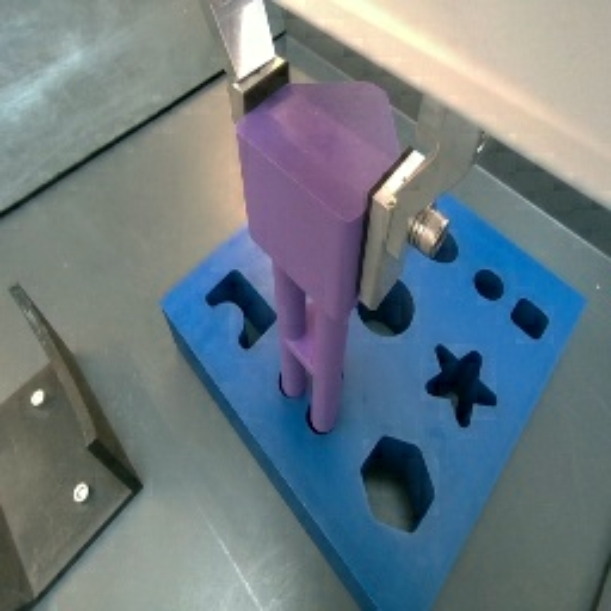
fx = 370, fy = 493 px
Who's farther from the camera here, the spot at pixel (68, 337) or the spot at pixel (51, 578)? Between the spot at pixel (51, 578) and the spot at pixel (68, 337), the one that lies farther from the camera is the spot at pixel (68, 337).
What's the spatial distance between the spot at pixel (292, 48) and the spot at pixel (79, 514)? The actual distance between the spot at pixel (292, 48) and the spot at pixel (79, 514) is close to 497mm.
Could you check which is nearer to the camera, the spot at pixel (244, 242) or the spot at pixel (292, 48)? In this photo, of the spot at pixel (244, 242) and the spot at pixel (292, 48), the one closer to the camera is the spot at pixel (244, 242).
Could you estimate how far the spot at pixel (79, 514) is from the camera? From the look of it, the spot at pixel (79, 514) is 258mm from the camera.
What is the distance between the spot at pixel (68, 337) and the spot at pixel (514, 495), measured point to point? Straight-line distance, the spot at pixel (68, 337) to the spot at pixel (514, 495): 375mm.
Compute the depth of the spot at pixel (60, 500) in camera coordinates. The camera is separated from the spot at pixel (60, 500) by 262mm.
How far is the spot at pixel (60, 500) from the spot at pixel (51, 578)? The spot at pixel (51, 578) lies at a distance from the spot at pixel (60, 500) of about 38mm.
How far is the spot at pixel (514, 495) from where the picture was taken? The spot at pixel (514, 495) is at a depth of 266mm.
